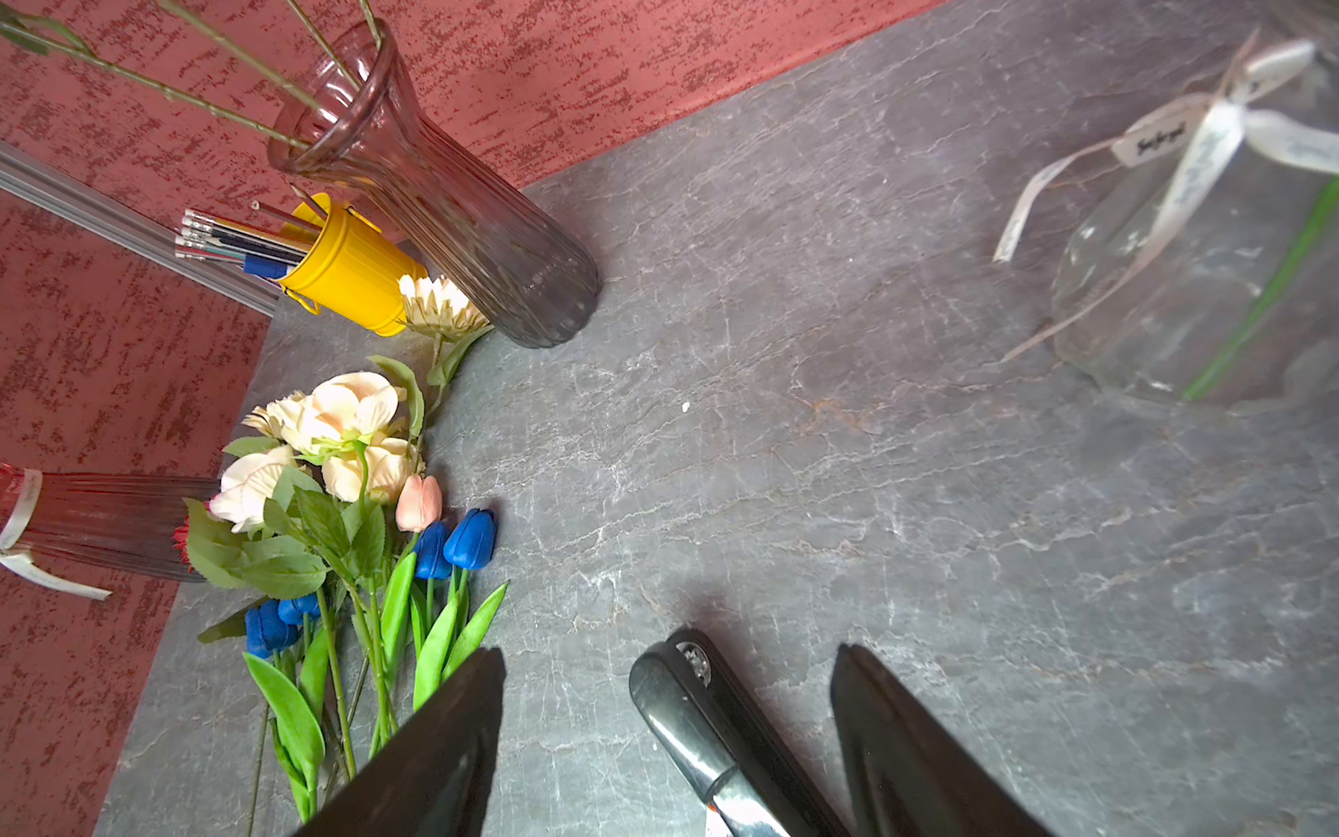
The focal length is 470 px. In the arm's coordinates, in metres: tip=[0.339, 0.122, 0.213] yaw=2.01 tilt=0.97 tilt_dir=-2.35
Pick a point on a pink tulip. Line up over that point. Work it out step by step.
Pink tulip: at (420, 498)
Where the gripper would land: (821, 652)
Gap right in the picture ≈ -0.310 m
Gap up in the picture ≈ 0.104 m
Picture right, in the arm's axes = (cos(yaw), sin(yaw)) = (cos(2.01), sin(2.01)) = (-0.425, 0.905)
Picture up, in the arm's axes = (-sin(yaw), cos(yaw)) = (-0.905, -0.425)
Move = gap right × picture right + gap up × picture up = -0.310 × (-0.425, 0.905) + 0.104 × (-0.905, -0.425) = (0.038, -0.325) m
Goal = tip + move = (0.339, 0.122) + (0.038, -0.325) = (0.377, -0.203) m
Length of the move = √(0.038² + (-0.325)²) = 0.327 m
Lined up before moving (within 0.02 m)? 0.327 ≥ 0.02, so no
